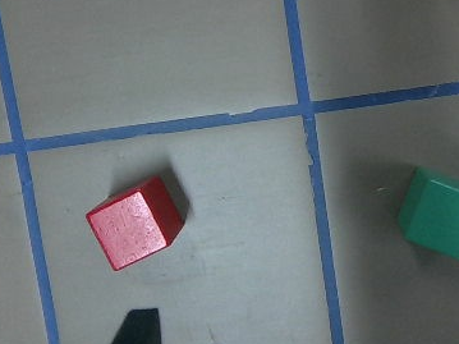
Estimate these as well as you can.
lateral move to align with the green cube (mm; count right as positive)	97
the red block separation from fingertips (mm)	313
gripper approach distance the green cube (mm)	272
